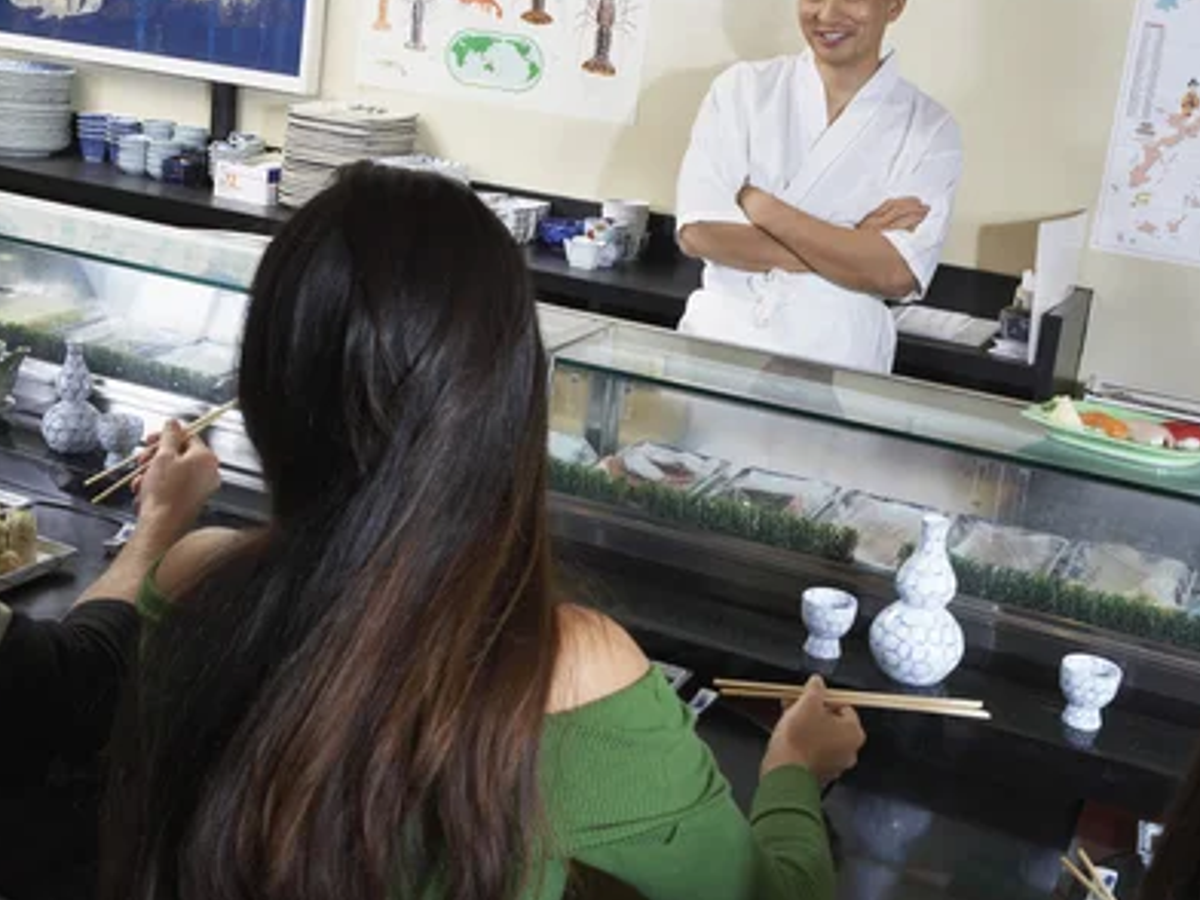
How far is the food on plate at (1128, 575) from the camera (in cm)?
185.9
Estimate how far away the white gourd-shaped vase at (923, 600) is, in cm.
182.9
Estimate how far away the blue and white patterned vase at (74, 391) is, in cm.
232.8
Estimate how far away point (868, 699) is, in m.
1.789
